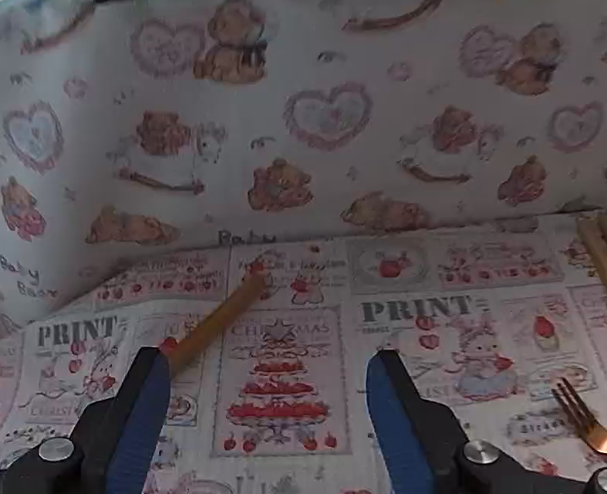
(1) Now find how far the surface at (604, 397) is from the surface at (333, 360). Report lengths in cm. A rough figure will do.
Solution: Approx. 13 centimetres
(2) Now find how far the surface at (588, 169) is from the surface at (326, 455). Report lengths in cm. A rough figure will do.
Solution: Approx. 21 centimetres
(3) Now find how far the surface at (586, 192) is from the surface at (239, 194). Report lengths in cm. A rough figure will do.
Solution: Approx. 20 centimetres
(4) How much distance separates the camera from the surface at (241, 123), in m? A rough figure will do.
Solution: Approx. 0.19 metres
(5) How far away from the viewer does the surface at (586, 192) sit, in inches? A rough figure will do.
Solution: Approx. 10 inches
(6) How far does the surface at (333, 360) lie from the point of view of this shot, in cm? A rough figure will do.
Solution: Approx. 20 centimetres
